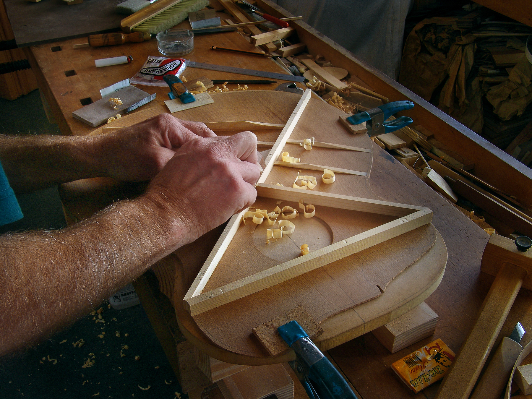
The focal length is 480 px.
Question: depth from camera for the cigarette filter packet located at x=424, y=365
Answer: Roughly 23 in from the viewpoint.

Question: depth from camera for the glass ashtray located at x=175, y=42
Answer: Roughly 45 in from the viewpoint.

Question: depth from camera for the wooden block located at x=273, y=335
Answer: Roughly 22 in from the viewpoint.

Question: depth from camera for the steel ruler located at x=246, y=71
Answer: Roughly 42 in from the viewpoint.

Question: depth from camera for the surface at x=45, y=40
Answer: Roughly 47 in from the viewpoint.

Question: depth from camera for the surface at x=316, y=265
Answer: Roughly 24 in from the viewpoint.

